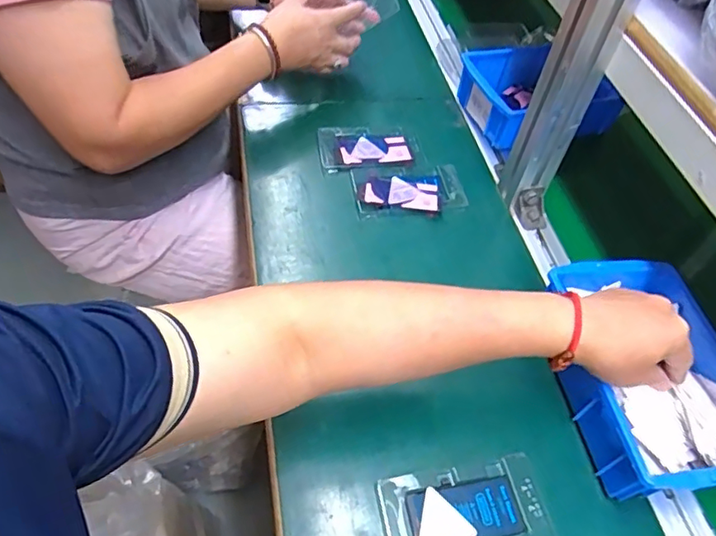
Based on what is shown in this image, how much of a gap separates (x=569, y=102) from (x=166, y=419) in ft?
1.526

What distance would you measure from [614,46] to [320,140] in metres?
0.334

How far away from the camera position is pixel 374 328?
0.378 m

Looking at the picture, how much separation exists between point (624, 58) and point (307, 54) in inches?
14.04

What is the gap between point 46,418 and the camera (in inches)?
9.03

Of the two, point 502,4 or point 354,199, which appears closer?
point 354,199

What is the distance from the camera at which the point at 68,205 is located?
2.372 feet

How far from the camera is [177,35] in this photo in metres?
0.653

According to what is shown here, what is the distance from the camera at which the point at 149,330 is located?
290 mm

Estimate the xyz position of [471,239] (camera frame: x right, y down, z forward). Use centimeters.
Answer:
(12.7, -3.2, 61.3)

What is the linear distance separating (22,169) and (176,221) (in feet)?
0.627

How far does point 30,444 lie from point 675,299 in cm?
52.8

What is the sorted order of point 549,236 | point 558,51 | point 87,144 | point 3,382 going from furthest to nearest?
point 549,236 → point 87,144 → point 558,51 → point 3,382

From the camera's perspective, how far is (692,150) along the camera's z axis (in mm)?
438

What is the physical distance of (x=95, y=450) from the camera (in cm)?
26.6

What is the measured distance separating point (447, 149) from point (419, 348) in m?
0.378

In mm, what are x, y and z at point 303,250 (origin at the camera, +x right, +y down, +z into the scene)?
(-58, -18, 579)

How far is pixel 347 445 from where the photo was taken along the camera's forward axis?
454 millimetres

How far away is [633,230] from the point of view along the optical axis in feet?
2.694

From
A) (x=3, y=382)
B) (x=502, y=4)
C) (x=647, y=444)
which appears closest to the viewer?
(x=3, y=382)

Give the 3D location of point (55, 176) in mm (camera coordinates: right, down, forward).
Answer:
(-377, -114, 685)

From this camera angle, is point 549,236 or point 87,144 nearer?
point 87,144

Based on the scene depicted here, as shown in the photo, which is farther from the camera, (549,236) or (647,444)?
(549,236)
